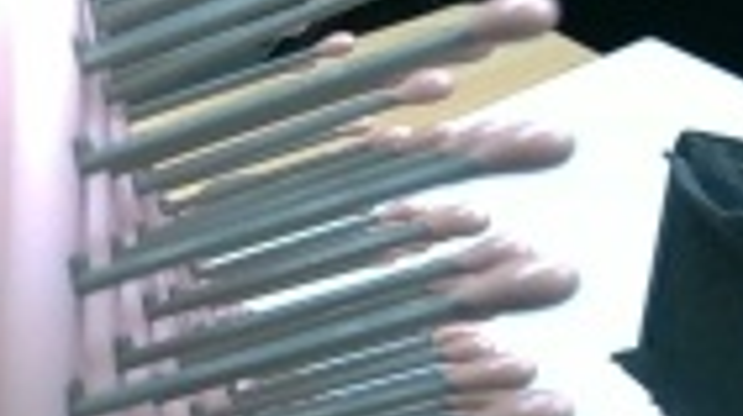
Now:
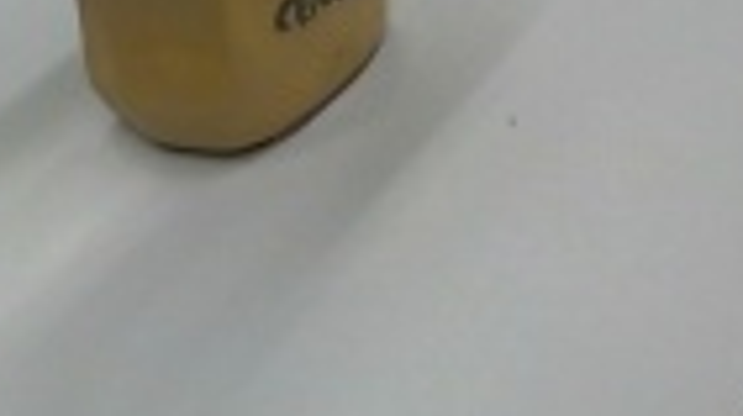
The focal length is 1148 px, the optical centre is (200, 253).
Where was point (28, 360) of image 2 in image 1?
out of view
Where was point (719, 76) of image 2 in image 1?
out of view
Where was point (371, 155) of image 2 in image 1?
out of view
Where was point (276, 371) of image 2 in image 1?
out of view
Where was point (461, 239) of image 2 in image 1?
out of view
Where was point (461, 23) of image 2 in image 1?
out of view
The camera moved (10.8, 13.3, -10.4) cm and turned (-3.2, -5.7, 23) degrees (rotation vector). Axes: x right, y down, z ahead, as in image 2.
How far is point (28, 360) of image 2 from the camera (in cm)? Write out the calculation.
Match in image 1: out of view, so can't triangulate
Depth by eye ≈ 25.5 cm
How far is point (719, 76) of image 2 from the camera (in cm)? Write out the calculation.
Match in image 1: out of view, so can't triangulate
Depth by eye ≈ 26.8 cm
